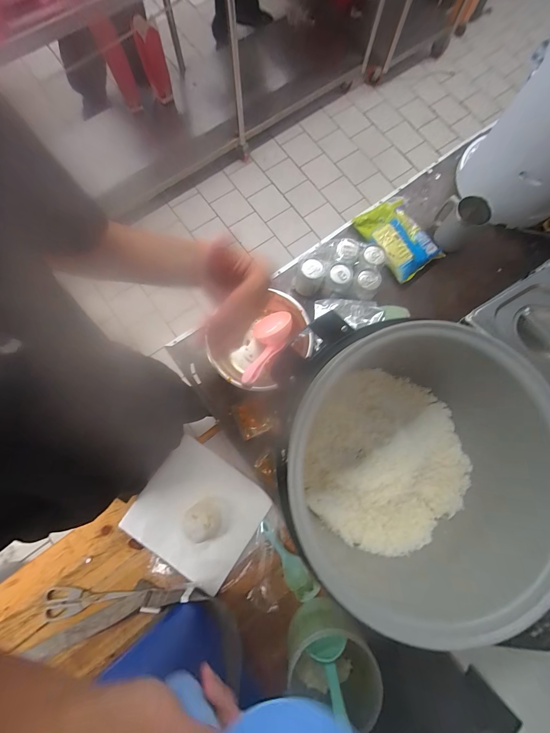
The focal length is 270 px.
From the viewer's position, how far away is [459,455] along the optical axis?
49.0 centimetres

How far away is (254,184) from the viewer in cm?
156.6

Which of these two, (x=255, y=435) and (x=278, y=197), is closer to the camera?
(x=255, y=435)

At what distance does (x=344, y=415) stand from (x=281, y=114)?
1874 mm

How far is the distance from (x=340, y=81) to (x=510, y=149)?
1.44m

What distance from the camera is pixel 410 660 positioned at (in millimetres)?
505

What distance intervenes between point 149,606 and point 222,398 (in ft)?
1.52

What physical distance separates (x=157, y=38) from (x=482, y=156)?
151.2cm

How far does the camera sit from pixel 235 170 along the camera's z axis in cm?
153.7

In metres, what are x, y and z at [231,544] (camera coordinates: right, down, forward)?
(-0.098, 0.403, 0.618)

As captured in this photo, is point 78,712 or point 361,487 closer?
point 78,712

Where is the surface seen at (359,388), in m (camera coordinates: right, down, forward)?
(0.164, 0.042, 0.530)

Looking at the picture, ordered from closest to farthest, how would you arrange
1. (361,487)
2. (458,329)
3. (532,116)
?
(458,329), (361,487), (532,116)

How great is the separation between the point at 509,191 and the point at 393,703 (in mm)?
1082

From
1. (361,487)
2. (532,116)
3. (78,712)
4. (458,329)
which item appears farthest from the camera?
(532,116)

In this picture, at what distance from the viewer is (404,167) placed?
1.58 meters

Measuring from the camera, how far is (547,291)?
44.2 centimetres

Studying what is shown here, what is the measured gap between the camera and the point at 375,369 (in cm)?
53.6

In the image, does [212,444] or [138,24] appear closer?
[212,444]

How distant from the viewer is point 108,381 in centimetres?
60.2

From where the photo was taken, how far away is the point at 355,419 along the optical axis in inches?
20.34

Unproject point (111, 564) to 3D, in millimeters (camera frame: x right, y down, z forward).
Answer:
(-368, 444, 614)

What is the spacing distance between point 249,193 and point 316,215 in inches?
16.20
